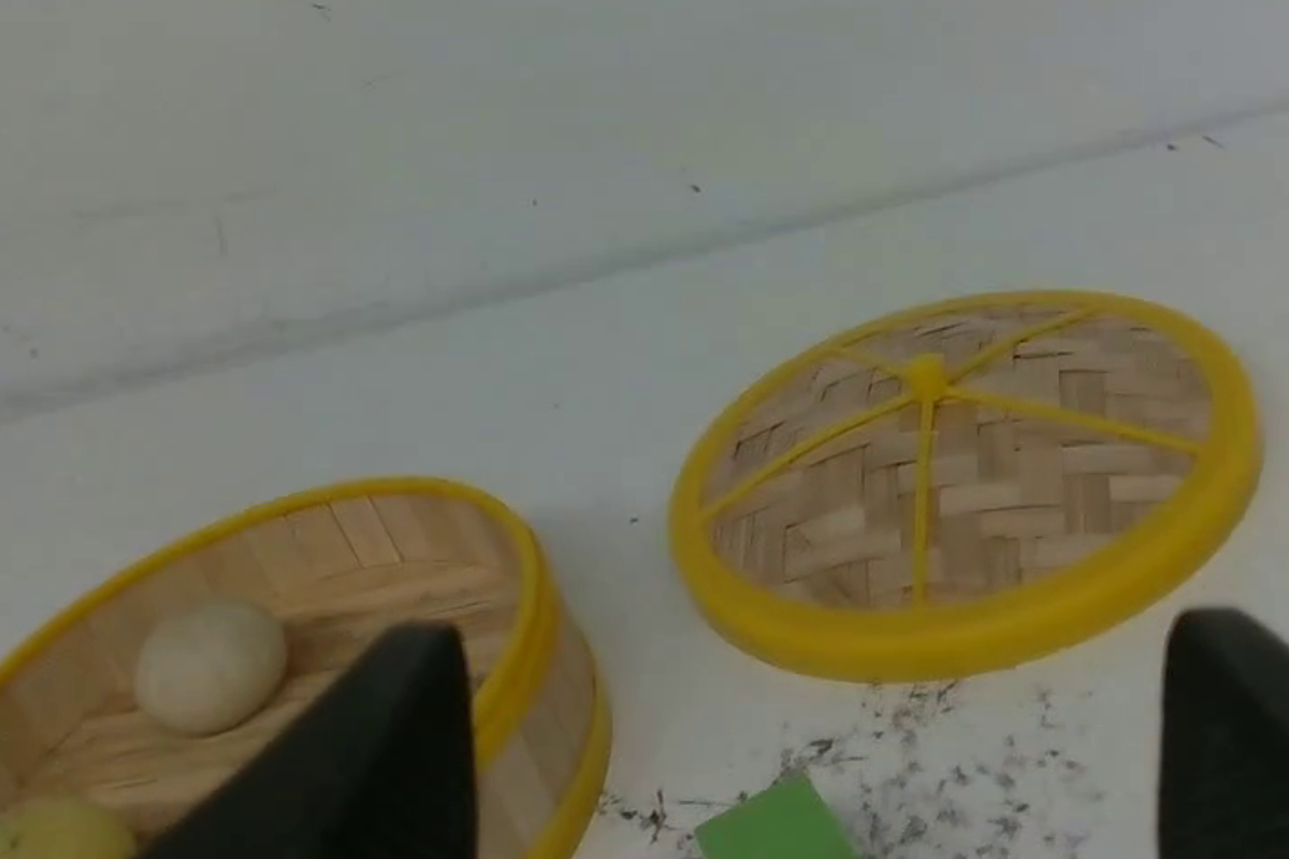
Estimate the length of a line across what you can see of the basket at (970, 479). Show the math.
True size ≈ 21.0 cm
Opposite edges: (674, 559), (1253, 414)
Size in the image = √((1253 − 674)² + (559 − 414)²) = 597 px
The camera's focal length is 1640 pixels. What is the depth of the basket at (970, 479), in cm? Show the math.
Distance = focal length × true size / size in the image = 1640 × 21.0 / 597 = 57.7 cm
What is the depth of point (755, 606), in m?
0.558
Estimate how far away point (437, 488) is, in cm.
60.4
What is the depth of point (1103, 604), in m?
0.515
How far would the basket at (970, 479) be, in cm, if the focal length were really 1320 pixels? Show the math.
Distance = focal length × true size / size in the image = 1320 × 21.0 / 597 = 46.4 cm
